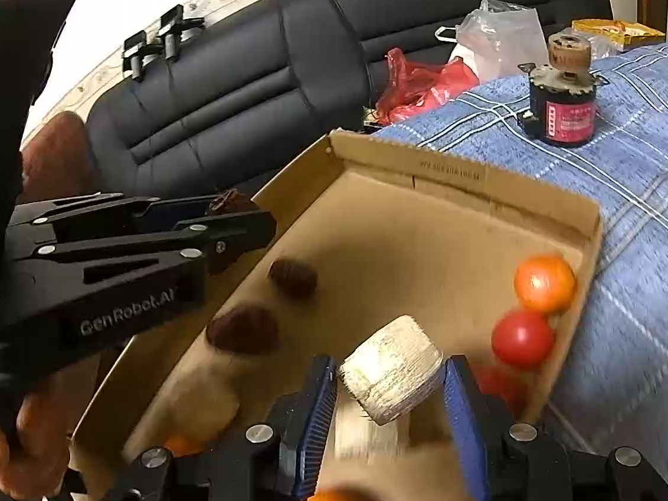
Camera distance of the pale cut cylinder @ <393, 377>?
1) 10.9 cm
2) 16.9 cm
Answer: 1)
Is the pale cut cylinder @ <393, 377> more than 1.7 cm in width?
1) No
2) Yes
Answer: 2)
